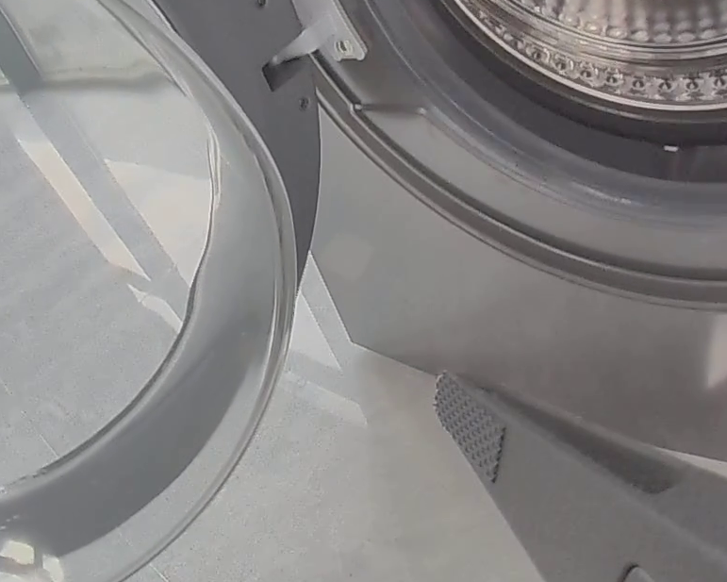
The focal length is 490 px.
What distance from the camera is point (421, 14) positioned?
245 mm

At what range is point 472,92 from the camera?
0.263 meters

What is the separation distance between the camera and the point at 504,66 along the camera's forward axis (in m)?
0.290

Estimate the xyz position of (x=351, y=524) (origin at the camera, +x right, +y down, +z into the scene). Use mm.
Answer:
(-2, 232, 499)

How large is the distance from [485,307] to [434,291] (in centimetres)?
4.2

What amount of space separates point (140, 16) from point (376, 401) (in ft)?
1.609

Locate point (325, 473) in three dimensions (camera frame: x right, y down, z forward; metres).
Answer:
(-0.032, 0.194, 0.538)

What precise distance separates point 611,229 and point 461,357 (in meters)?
0.221

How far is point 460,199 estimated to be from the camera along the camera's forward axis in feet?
1.100

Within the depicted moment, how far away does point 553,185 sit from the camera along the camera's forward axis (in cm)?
27.8

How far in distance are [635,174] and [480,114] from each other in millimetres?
91

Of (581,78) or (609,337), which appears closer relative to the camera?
(581,78)

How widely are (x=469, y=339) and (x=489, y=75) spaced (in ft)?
0.788

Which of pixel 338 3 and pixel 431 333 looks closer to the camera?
pixel 338 3

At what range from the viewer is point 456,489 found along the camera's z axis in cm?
50.1

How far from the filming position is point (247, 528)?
51.4 centimetres

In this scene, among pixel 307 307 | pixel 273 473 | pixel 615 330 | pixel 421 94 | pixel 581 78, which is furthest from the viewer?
pixel 307 307

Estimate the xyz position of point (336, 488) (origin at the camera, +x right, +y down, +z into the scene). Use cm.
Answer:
(-2.0, 20.5, 52.6)

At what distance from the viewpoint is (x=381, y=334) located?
545mm

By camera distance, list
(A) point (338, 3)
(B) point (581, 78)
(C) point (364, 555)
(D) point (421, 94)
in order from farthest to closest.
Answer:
(C) point (364, 555)
(B) point (581, 78)
(D) point (421, 94)
(A) point (338, 3)

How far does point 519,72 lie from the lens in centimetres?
29.1

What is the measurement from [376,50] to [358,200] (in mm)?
138

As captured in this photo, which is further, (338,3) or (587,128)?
(587,128)
